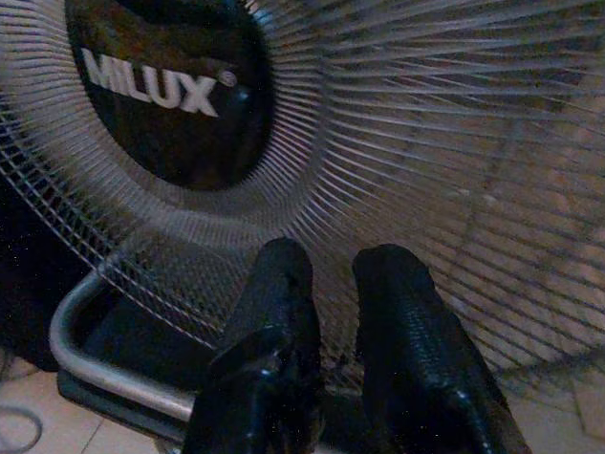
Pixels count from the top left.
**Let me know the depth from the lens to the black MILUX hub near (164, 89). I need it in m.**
About 0.147m.

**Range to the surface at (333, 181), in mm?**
The depth is 150mm.

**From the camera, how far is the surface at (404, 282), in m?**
Its depth is about 0.073m.

